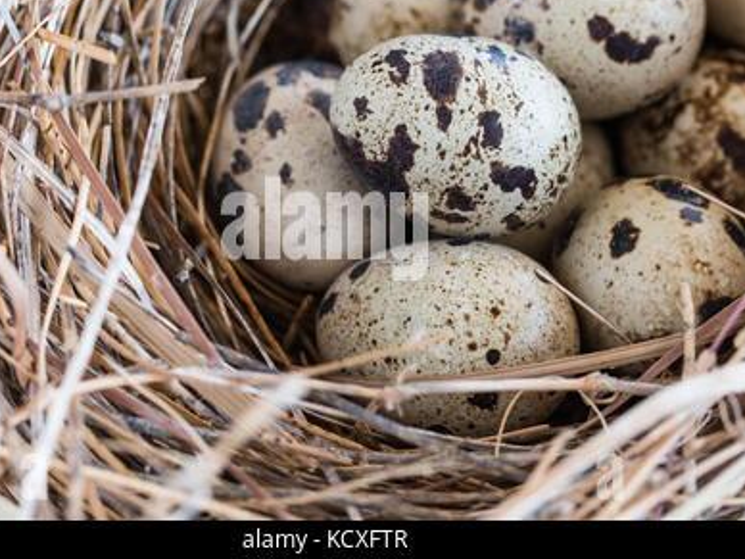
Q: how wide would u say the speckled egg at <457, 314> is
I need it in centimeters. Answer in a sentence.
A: That'd be about 2.3cm.
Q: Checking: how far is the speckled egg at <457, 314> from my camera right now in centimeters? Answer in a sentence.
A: I'd estimate 15.8cm.
